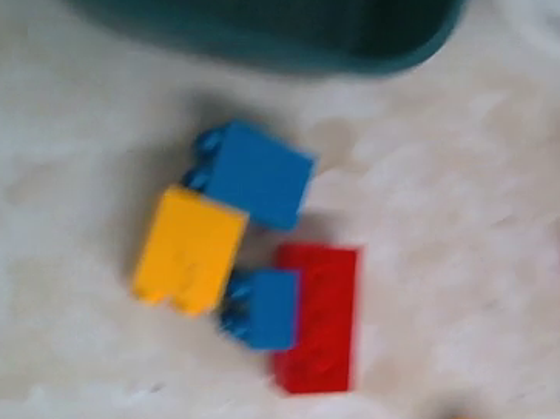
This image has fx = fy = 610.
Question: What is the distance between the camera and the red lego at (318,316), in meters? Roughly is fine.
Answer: Roughly 0.25 m

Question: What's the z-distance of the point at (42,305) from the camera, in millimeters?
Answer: Roughly 239 mm

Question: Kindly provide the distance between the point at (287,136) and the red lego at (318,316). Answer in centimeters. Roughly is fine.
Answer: Roughly 8 cm

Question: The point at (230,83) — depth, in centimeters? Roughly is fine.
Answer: Roughly 27 cm

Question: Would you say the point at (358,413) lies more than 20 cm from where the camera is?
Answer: Yes

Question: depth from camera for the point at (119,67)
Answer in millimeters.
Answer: Roughly 252 mm

